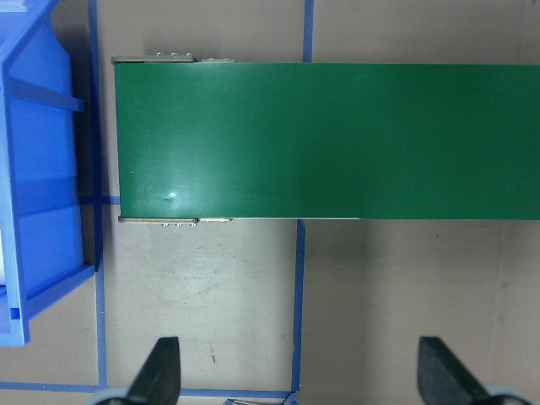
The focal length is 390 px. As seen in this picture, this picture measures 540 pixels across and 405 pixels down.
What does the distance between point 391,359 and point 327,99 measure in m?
0.317

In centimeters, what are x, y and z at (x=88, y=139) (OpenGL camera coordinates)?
(-20.9, 7.0, -43.9)

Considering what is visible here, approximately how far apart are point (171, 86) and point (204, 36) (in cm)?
9.2

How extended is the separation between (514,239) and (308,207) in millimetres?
257

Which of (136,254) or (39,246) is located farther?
(136,254)

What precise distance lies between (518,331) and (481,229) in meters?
0.135

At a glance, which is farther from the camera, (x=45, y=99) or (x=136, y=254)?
(x=136, y=254)

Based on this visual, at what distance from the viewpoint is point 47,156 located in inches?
14.80

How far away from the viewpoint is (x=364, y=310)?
1.518 ft

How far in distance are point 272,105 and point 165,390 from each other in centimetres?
29.5

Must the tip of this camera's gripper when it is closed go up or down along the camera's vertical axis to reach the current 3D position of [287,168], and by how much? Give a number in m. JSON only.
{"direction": "up", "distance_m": 0.091}

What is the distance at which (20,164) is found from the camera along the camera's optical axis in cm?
33.5

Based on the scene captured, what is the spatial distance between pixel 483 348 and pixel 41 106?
55.0 cm

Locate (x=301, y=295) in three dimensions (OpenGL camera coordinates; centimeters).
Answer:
(3.3, -11.1, -46.0)

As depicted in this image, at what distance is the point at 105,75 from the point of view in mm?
430

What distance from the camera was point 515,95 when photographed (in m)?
0.366

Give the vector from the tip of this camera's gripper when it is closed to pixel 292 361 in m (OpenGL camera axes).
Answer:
(0.011, -0.134, -0.310)

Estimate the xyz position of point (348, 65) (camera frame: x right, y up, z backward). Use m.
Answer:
(0.070, 0.128, -0.367)

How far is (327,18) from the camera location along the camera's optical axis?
1.388ft

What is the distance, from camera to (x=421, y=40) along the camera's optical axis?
0.426 meters

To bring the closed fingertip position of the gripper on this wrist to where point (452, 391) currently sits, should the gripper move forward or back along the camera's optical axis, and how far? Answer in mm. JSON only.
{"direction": "back", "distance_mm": 41}

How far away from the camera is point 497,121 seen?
1.212 ft

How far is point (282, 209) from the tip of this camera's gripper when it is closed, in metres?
0.232

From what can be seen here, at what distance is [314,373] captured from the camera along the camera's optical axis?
1.549 feet
